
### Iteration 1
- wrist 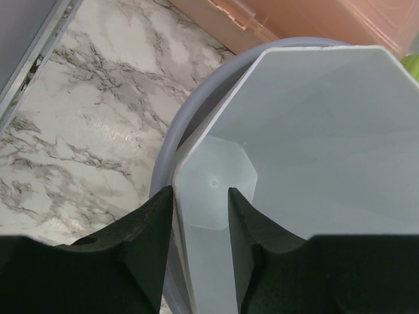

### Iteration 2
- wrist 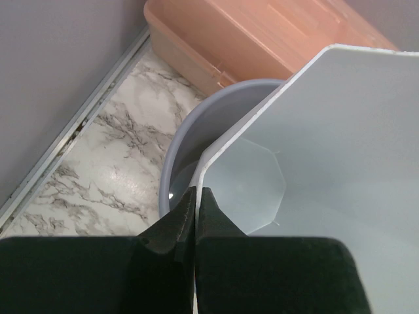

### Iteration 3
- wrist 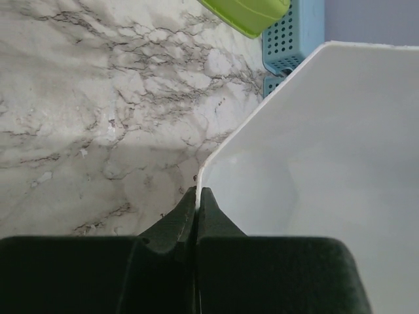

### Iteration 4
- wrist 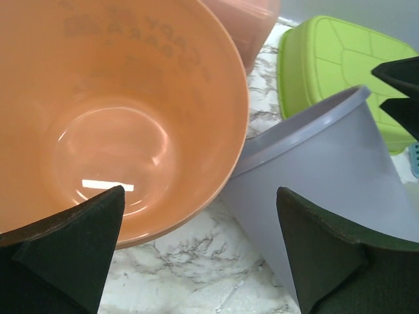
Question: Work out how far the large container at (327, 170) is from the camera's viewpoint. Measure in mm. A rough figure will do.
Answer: approx. 258 mm

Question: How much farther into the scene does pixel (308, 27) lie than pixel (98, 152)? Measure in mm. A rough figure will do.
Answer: approx. 144 mm

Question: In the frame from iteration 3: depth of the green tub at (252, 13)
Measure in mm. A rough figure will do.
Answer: approx. 458 mm

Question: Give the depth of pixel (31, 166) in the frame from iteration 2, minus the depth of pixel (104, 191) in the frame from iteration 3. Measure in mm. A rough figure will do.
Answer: 179 mm

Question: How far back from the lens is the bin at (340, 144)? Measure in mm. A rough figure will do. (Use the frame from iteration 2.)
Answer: approx. 196 mm

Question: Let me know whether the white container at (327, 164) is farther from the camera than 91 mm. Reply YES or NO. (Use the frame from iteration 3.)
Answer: YES

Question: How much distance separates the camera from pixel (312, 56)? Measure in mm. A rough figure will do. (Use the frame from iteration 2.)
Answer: approx. 387 mm

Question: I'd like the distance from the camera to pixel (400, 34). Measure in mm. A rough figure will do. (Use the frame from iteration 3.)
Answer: approx. 628 mm

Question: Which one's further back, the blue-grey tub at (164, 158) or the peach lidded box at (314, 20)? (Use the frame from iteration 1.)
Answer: the peach lidded box

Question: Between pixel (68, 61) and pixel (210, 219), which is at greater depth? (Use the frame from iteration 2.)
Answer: pixel (68, 61)

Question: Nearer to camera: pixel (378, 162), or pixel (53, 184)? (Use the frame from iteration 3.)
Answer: pixel (378, 162)

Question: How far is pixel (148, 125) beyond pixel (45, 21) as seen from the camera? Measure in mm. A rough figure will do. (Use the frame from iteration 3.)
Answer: approx. 92 mm

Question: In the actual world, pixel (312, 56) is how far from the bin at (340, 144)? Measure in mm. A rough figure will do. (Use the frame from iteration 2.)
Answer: approx. 247 mm

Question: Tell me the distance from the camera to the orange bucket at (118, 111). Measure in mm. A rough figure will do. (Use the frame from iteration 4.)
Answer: approx. 377 mm

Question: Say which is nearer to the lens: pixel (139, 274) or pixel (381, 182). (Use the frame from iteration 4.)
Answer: pixel (381, 182)

